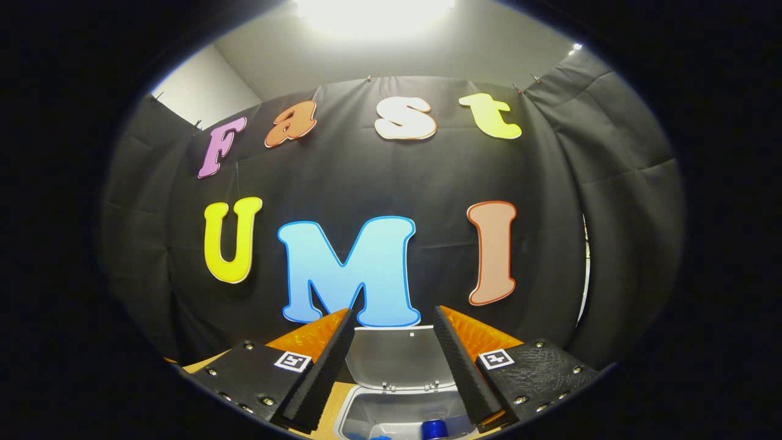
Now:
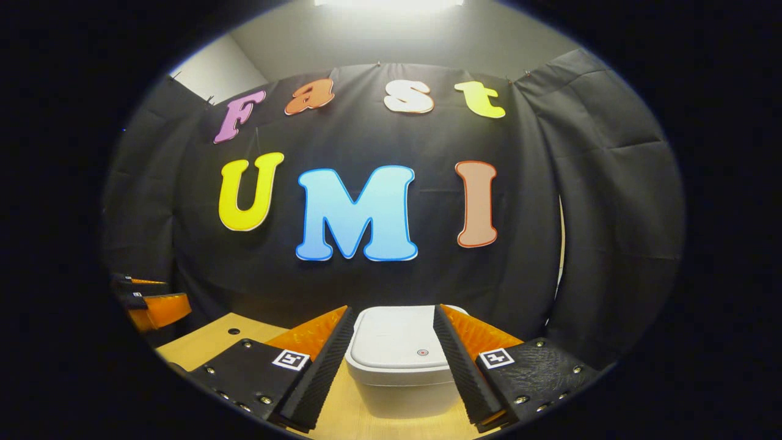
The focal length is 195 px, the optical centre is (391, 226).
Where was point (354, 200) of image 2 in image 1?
[342, 262]
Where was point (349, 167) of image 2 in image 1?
[335, 218]
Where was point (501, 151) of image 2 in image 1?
[520, 182]
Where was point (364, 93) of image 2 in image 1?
[352, 117]
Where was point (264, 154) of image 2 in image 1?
[243, 198]
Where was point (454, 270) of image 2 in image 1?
hidden
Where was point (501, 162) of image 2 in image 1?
[521, 196]
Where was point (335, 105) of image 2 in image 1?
[318, 134]
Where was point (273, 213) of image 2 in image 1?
[257, 267]
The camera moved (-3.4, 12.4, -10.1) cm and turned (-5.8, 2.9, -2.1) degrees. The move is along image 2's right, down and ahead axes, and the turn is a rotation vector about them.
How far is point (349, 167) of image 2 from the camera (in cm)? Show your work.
In image 1: (335, 218)
Lens distortion: too large to triangulate
Estimated depth ≈ 55.1 cm
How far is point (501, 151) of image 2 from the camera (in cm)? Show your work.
In image 1: (520, 182)
Lens distortion: too large to triangulate
Estimated depth ≈ 57.8 cm
